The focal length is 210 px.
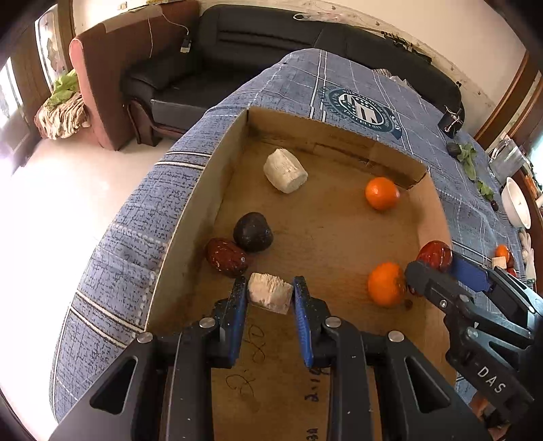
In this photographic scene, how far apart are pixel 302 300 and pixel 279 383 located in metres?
0.062

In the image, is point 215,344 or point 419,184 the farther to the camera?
point 419,184

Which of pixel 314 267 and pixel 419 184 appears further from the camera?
pixel 419 184

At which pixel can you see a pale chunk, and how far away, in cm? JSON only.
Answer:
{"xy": [270, 297], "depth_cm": 10.4}

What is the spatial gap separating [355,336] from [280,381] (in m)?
0.069

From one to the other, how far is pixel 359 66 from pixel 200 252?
0.613 metres

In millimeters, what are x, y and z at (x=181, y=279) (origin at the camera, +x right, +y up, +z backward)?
(-50, -29, -109)

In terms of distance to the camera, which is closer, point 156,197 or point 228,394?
point 228,394

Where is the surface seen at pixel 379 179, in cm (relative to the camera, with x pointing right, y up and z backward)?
(9.8, 4.3, -16.5)

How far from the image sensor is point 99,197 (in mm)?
936

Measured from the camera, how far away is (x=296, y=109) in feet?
0.764

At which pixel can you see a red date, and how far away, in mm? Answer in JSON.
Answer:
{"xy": [226, 256], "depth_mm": 122}

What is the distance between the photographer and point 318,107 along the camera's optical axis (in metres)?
0.253

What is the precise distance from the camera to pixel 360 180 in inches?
7.49

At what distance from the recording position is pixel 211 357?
0.210 feet

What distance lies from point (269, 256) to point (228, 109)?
18.0 cm

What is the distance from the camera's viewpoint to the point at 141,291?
0.372 ft

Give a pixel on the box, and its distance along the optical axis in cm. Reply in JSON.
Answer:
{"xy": [217, 176], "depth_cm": 14.2}

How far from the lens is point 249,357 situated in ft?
0.354

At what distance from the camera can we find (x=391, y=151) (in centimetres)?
17.3

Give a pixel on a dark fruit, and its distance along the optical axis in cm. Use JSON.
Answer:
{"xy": [253, 232], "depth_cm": 12.9}
